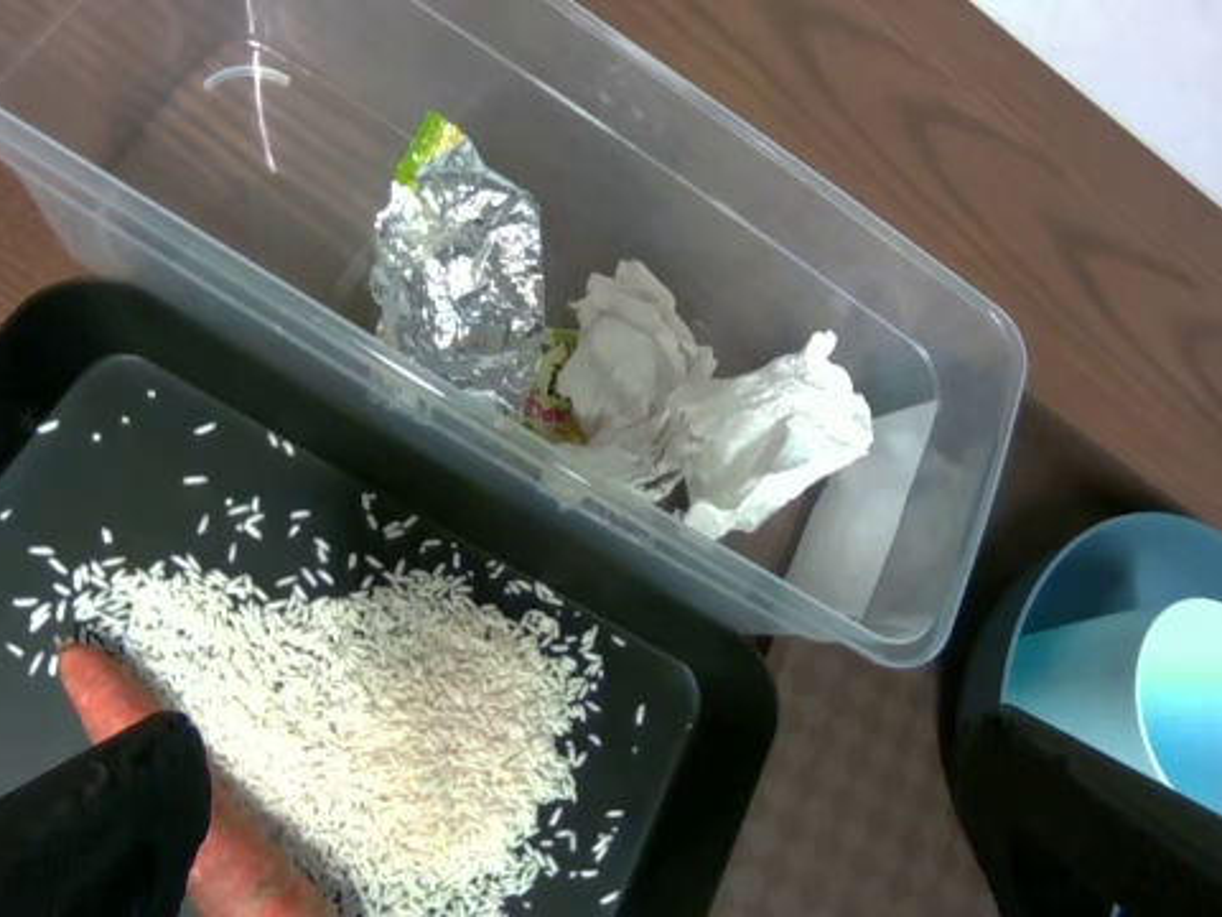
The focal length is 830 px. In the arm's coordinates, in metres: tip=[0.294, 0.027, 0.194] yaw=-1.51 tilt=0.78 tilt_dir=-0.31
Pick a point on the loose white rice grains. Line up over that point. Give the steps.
Loose white rice grains: at (393, 714)
Where the gripper would land: (371, 703)
Gap right in the image: about 0.007 m
Gap up in the image: about -0.003 m
Image right, in the arm's axes = (cos(yaw), sin(yaw)) = (cos(-1.51), sin(-1.51)) = (0.061, -0.998)
Image up, in the arm's axes = (-sin(yaw), cos(yaw)) = (0.998, 0.061)
Move = gap right * image right + gap up * image up = 0.007 * (0.061, -0.998) + (-0.003) * (0.998, 0.061) = (-0.003, -0.007) m
Goal = tip + move = (0.294, 0.027) + (-0.003, -0.007) = (0.291, 0.020) m
Distance to move = sqrt((-0.003)^2 + (-0.007)^2) = 0.008 m
Lined up before moving (within 0.02 m)? 0.008 < 0.02, so yes
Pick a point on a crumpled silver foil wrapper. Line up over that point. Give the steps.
Crumpled silver foil wrapper: at (456, 268)
Where the gripper would land: (371, 703)
Gap right in the image: about 0.015 m
Gap up in the image: about 0.146 m
Image right, in the arm's axes = (cos(yaw), sin(yaw)) = (cos(-1.51), sin(-1.51)) = (0.061, -0.998)
Image up, in the arm's axes = (-sin(yaw), cos(yaw)) = (0.998, 0.061)
Move = gap right * image right + gap up * image up = 0.015 * (0.061, -0.998) + 0.146 * (0.998, 0.061) = (0.147, -0.006) m
Goal = tip + move = (0.294, 0.027) + (0.147, -0.006) = (0.441, 0.021) m
Distance to move = sqrt(0.147^2 + (-0.006)^2) = 0.147 m
Lined up before moving (within 0.02 m)? 0.147 >= 0.02, so no
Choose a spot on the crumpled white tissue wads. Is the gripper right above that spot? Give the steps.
Crumpled white tissue wads: at (724, 406)
Where the gripper would land: (371, 703)
Gap right in the image: about 0.105 m
Gap up in the image: about 0.100 m
Image right, in the arm's axes = (cos(yaw), sin(yaw)) = (cos(-1.51), sin(-1.51)) = (0.061, -0.998)
Image up, in the arm's axes = (-sin(yaw), cos(yaw)) = (0.998, 0.061)
Move = gap right * image right + gap up * image up = 0.105 * (0.061, -0.998) + 0.100 * (0.998, 0.061) = (0.106, -0.099) m
Goal = tip + move = (0.294, 0.027) + (0.106, -0.099) = (0.400, -0.072) m
Distance to move = sqrt(0.106^2 + (-0.099)^2) = 0.145 m
Lined up (within 0.02 m)? 0.145 >= 0.02, so no
